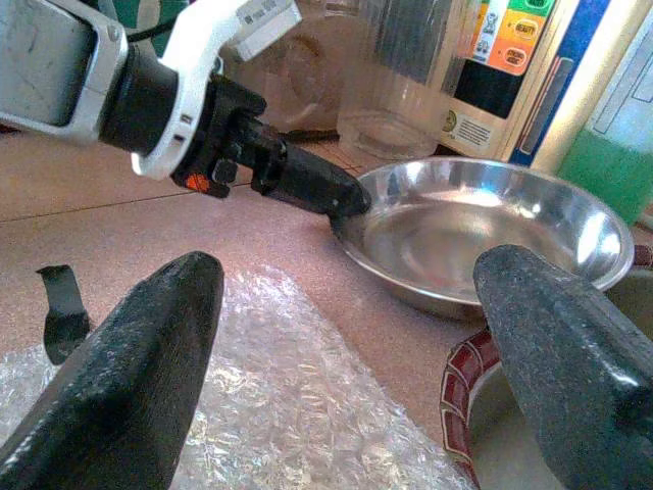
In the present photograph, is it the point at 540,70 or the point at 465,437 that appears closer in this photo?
the point at 465,437

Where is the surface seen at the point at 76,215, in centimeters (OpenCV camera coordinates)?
(-15.2, -1.5, 24.6)

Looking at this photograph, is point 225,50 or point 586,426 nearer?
point 586,426

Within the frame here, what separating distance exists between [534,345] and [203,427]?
0.104m

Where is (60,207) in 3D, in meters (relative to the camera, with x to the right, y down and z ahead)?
(-0.164, -0.020, 0.251)

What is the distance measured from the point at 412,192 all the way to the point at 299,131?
0.411ft

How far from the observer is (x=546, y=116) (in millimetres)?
298

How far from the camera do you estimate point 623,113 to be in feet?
0.831

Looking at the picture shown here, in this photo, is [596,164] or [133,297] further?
[596,164]

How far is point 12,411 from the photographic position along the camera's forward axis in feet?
0.419

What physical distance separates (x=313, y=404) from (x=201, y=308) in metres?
0.079

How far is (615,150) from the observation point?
0.856ft

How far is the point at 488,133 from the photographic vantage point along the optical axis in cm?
33.8

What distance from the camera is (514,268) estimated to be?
0.083m

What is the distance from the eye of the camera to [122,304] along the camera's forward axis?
0.229 ft

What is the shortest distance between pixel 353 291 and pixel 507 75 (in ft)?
0.707

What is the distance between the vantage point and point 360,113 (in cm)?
36.9

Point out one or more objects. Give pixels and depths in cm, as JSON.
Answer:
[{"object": "bowl", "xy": [481, 224], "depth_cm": 28.7}]
